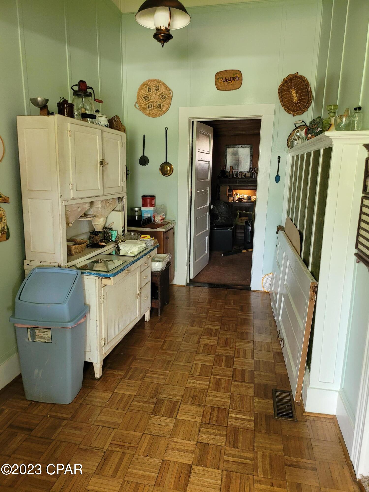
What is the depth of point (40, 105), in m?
2.449
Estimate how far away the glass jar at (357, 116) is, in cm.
203.6
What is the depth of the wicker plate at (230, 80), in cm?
409.2
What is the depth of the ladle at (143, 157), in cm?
440.5
